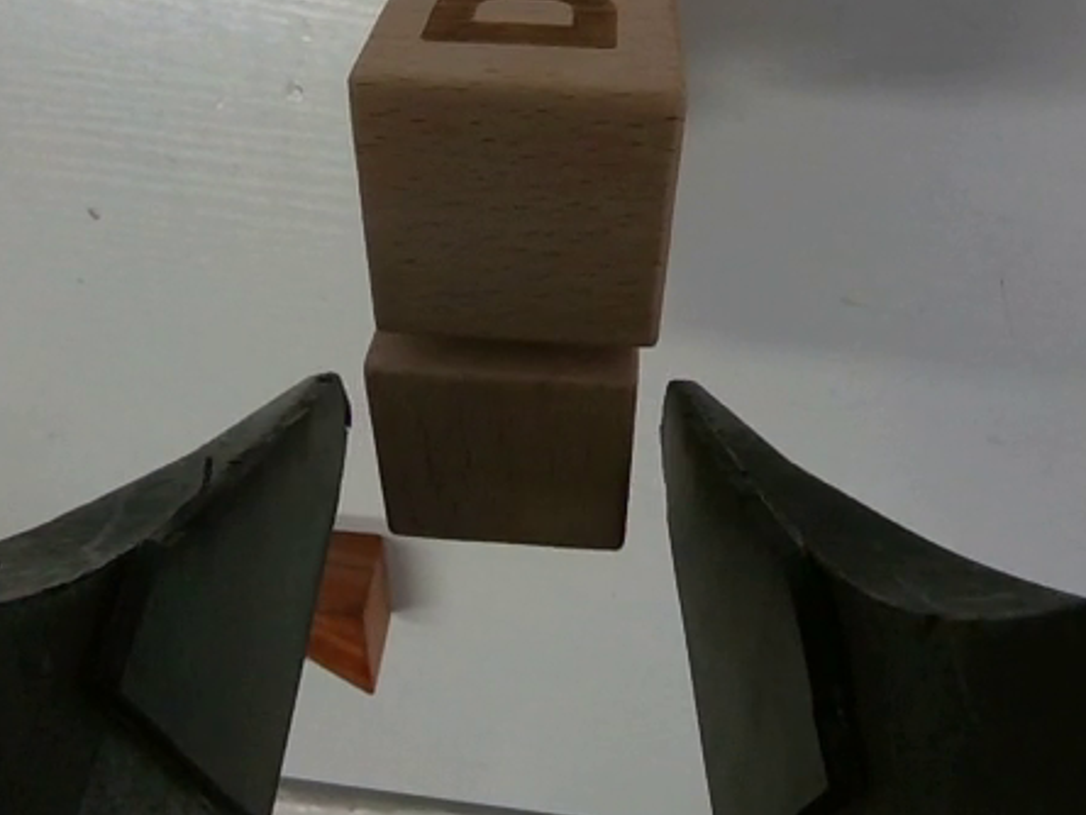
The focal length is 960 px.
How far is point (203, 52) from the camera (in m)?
0.197
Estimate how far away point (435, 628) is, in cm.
32.0
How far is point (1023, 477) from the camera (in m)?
0.255
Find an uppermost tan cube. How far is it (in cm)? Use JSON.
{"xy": [518, 79], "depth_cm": 8.3}
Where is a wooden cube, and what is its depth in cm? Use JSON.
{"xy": [501, 440], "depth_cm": 10.9}
